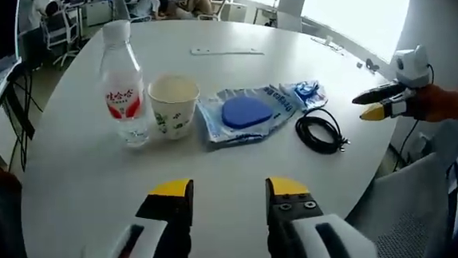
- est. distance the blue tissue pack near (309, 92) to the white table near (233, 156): 29.2 cm
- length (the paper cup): 9.5 cm
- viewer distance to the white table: 24.6 cm
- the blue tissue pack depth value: 41.7 cm
